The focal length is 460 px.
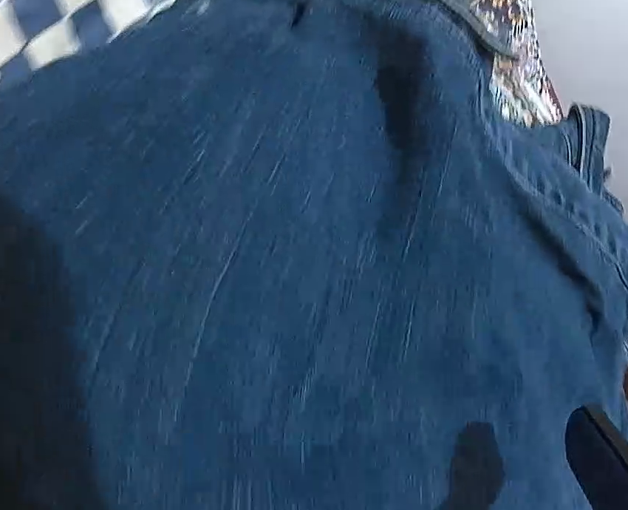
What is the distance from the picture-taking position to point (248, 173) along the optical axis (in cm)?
9.8

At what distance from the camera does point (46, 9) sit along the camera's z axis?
0.313ft

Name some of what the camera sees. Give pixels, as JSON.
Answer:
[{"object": "denim jacket", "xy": [272, 249]}]

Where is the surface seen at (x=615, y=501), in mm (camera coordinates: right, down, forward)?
(59, 50, 67)

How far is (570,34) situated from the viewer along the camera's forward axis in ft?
3.739

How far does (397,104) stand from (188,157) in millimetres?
66

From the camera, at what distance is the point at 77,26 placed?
106 millimetres

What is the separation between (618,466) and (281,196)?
9.3 centimetres

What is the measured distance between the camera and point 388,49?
0.127 metres

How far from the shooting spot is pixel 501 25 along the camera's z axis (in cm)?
39.8

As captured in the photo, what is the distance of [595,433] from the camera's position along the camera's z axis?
0.081m

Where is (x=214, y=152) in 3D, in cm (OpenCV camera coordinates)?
(-2.2, -2.2, 9.5)

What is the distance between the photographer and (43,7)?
0.095 m
